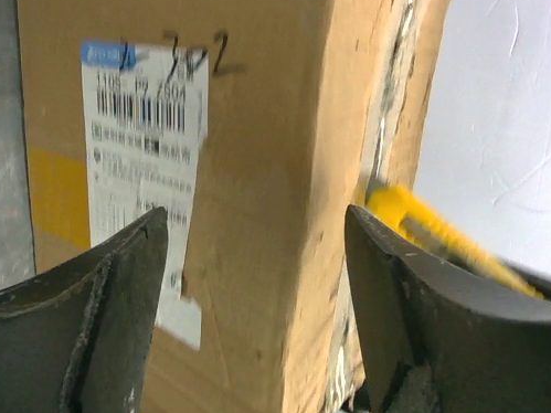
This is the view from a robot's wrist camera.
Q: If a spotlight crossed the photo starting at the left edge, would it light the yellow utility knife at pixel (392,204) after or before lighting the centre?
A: after
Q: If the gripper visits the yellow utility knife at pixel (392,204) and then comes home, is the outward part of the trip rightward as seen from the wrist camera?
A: yes
